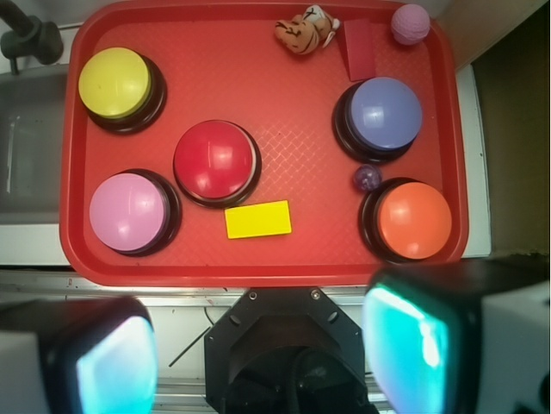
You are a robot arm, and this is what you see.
the small purple ball near (368,178) depth estimate:
0.270 meters
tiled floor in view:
no
